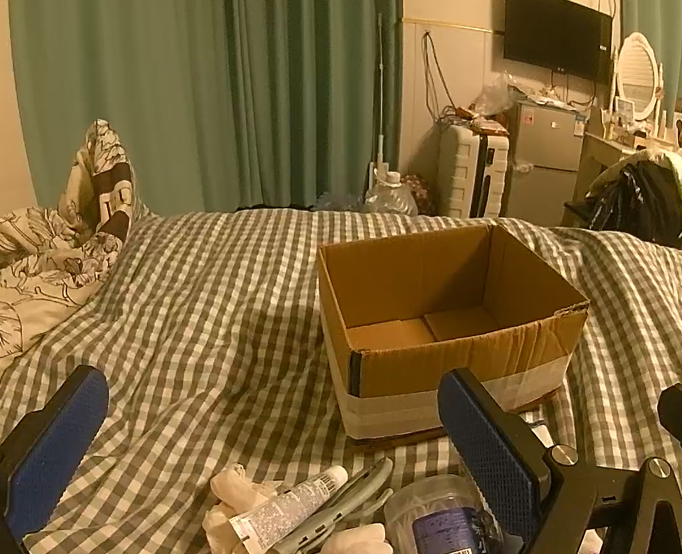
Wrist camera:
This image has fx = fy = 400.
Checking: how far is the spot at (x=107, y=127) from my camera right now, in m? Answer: 0.501
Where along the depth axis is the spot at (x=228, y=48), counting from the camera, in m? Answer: 1.867
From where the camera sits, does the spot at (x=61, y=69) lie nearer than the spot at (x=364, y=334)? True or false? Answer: False.
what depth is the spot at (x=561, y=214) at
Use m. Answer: 1.881
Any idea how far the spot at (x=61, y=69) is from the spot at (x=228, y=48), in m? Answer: 1.411
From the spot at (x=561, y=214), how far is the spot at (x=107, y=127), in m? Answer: 2.065
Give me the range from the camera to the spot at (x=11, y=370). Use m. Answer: 0.313
